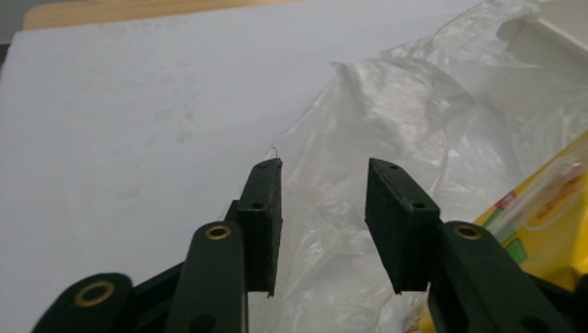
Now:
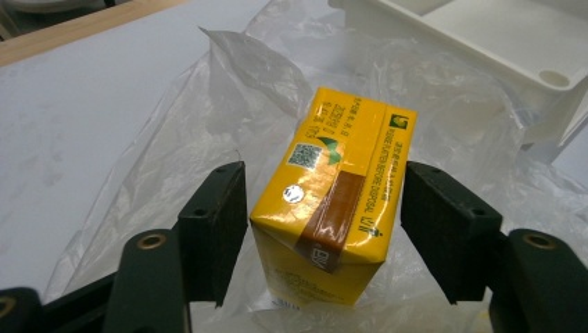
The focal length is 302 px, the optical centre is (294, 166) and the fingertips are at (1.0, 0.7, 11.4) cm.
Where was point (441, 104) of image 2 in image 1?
out of view
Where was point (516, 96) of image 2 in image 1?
out of view
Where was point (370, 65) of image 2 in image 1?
[549, 111]
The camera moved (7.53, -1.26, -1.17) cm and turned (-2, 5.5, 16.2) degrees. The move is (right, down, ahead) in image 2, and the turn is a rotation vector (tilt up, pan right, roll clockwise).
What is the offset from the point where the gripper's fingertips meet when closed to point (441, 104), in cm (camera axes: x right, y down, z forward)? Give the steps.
In image 1: out of view, so can't triangulate
Estimated depth ≈ 19.6 cm
Right of the camera = (x - centre x) · depth / focal length = (441 - 294) · 19.6 / 302 = 9.5 cm
Down from the camera = (y - centre y) · depth / focal length = (104 - 166) · 19.6 / 302 = -4.0 cm
Offset = (right, down, depth) - fingertips = (9.5, -4.0, 19.6) - (1.0, 0.7, 11.4) = (8.5, -4.7, 8.2) cm
Between the fingers? no
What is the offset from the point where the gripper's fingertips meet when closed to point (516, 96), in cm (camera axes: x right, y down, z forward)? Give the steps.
In image 1: out of view, so can't triangulate
Estimated depth ≈ 17.9 cm
Right of the camera ≈ 13.3 cm
Down from the camera ≈ -4.2 cm
Offset = (right, down, depth) - fingertips = (13.3, -4.2, 17.9) - (1.0, 0.7, 11.4) = (12.3, -4.9, 6.5) cm
Between the fingers? no
